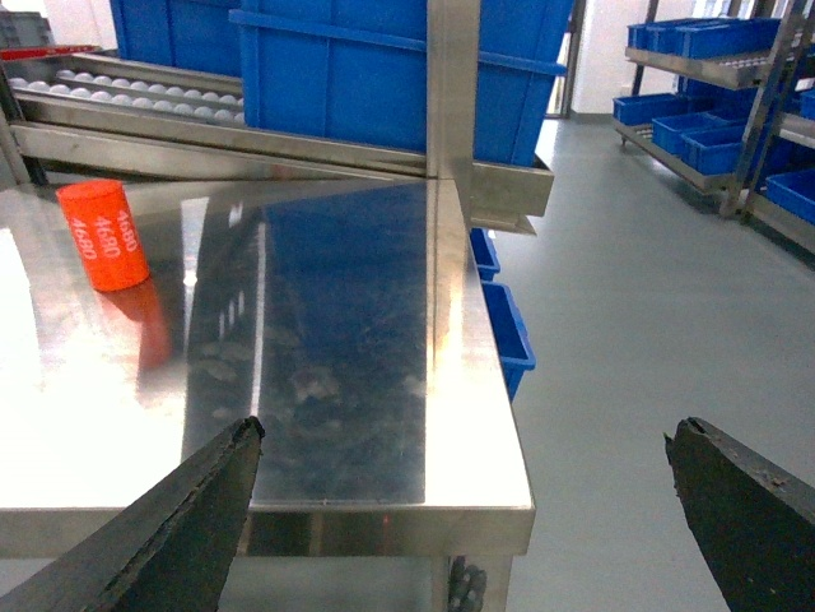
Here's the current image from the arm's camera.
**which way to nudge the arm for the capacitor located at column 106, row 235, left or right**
left

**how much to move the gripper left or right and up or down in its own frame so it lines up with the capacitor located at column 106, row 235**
left: 0.264 metres / down: 0.078 metres

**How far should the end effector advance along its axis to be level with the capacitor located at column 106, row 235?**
0.307 metres

